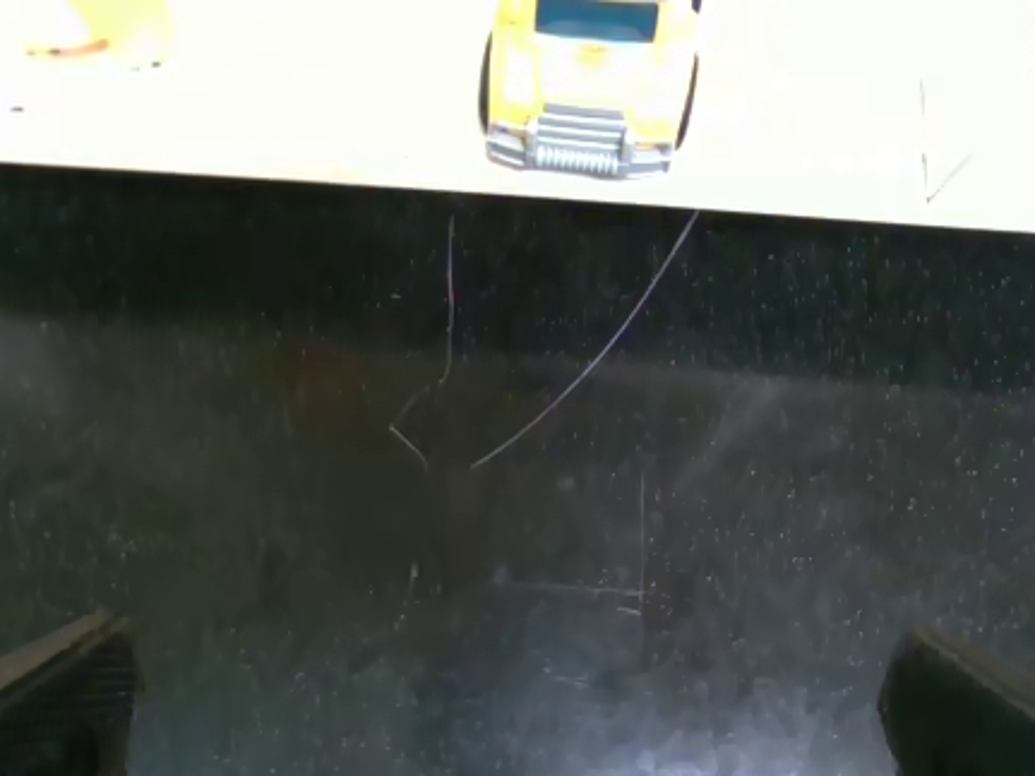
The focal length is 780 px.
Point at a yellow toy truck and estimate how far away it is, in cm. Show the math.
Location: (591, 85)
Opposite edges: (483, 90), (692, 90)
Size in the image = 692 - 483 = 209 px
Real size ≈ 5.7 cm
Distance from the camera = focal length × real size / size in the image = 780 × 5.7 / 209 = 21.3 cm
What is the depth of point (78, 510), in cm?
32.6
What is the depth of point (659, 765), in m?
0.287
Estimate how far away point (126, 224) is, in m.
0.359
